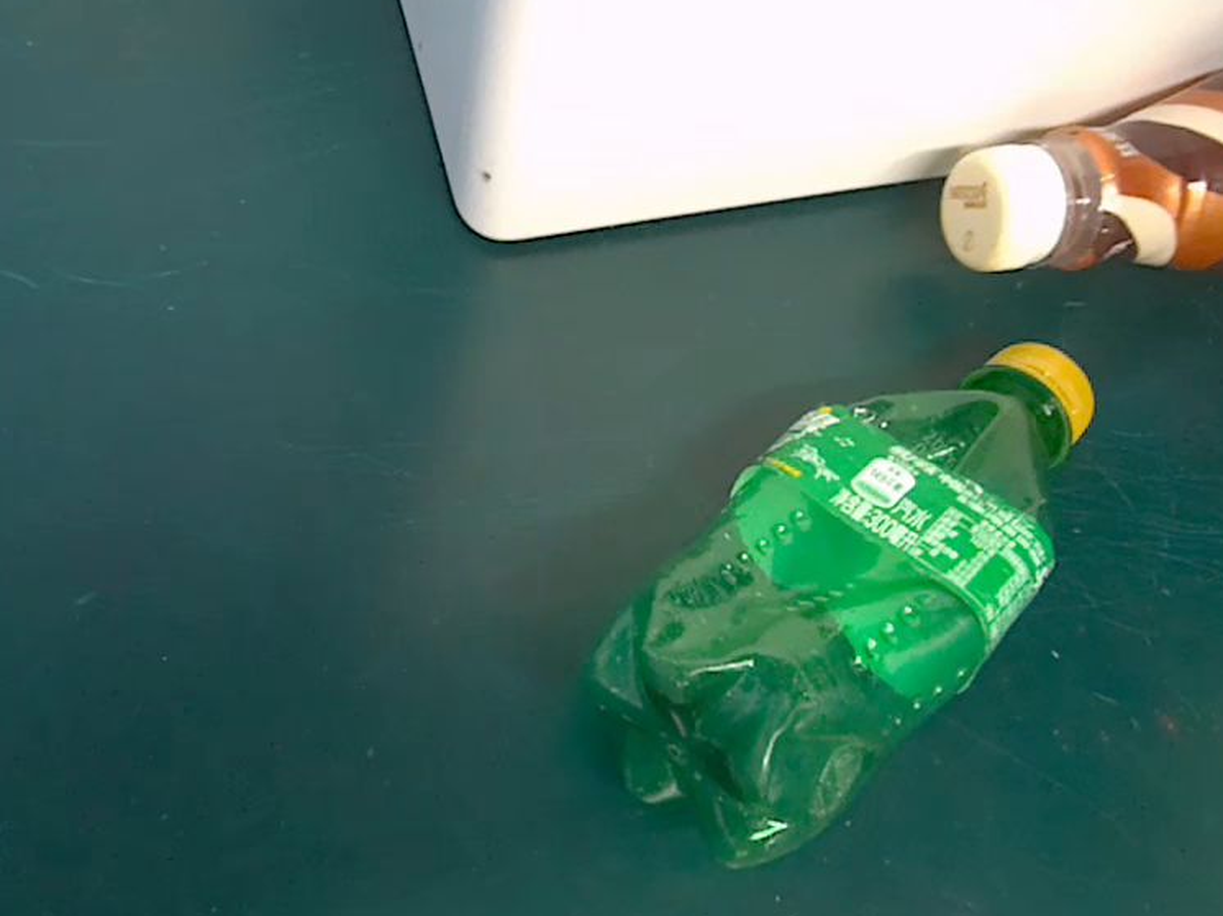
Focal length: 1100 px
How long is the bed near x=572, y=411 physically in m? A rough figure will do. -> No bed in this image
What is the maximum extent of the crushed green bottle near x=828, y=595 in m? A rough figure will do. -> 0.16
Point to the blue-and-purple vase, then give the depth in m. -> Blue-and-purple vase not found
